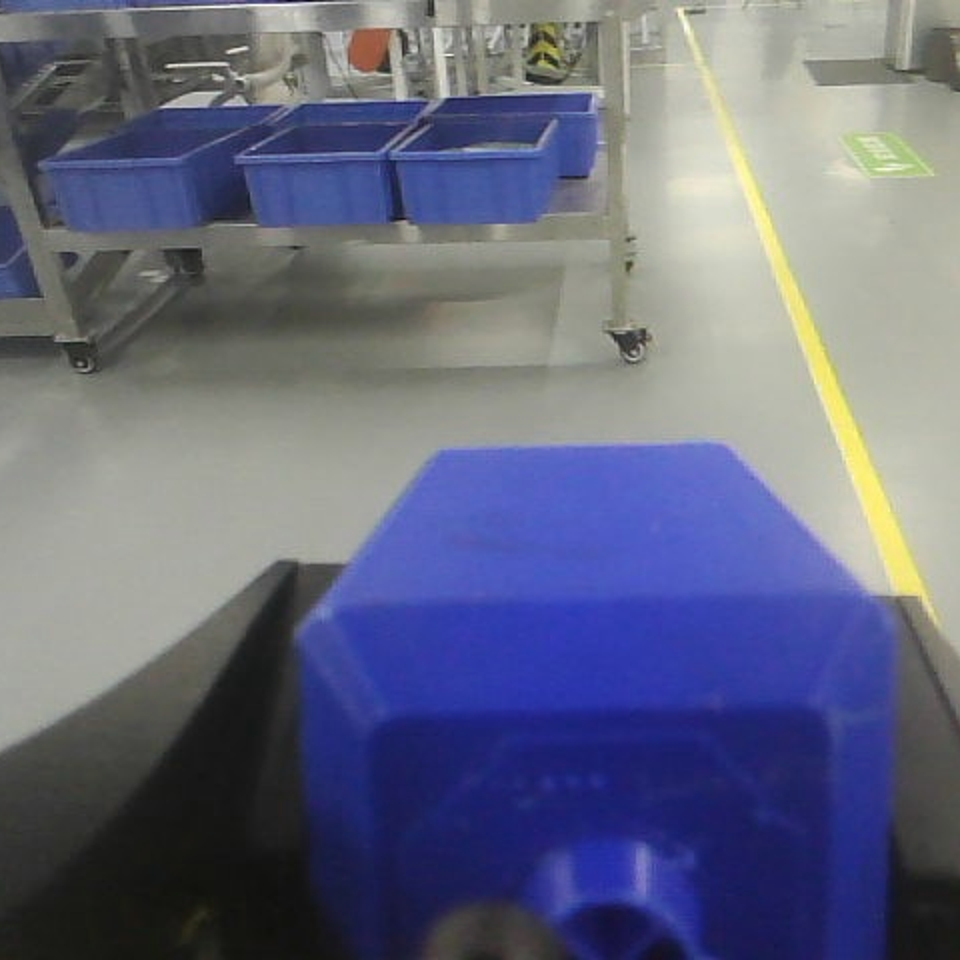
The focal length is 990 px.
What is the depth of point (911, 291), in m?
2.71
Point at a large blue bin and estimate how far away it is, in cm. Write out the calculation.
Location: (601, 709)
Opposite edges: (303, 702), (893, 702)
Size in pixels = 893 - 303 = 590 px
Real size ≈ 4.4 cm
Depth = focal length × real size / size in pixels = 990 × 4.4 / 590 = 7.4 cm
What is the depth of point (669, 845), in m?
0.07
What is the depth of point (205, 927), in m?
0.08
